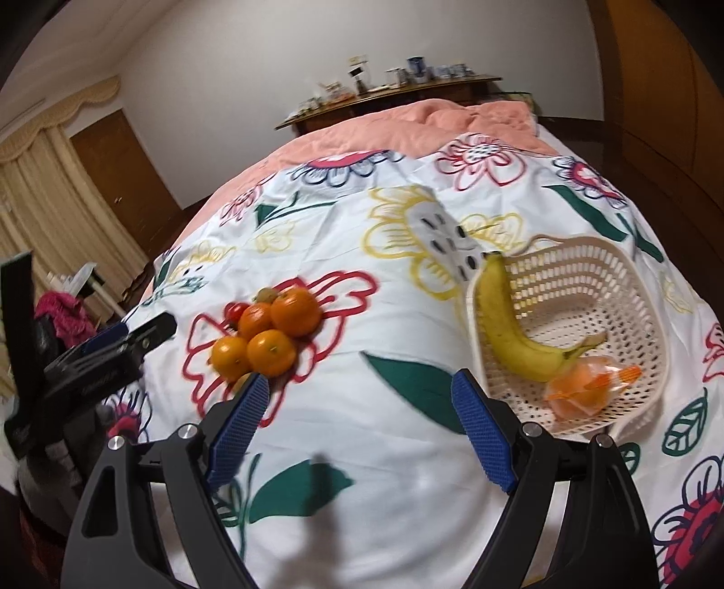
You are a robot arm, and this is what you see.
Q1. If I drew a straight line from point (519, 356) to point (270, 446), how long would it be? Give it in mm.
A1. Just about 196 millimeters.

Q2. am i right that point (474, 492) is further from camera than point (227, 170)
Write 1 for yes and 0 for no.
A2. 0

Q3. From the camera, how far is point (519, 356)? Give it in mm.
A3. It's roughly 196 millimeters from the lens.

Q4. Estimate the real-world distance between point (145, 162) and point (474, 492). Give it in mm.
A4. Around 4306 millimeters, point to point.

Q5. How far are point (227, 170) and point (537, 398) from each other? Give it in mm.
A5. It's about 3667 millimeters.

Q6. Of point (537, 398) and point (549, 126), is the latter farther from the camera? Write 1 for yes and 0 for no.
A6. 1

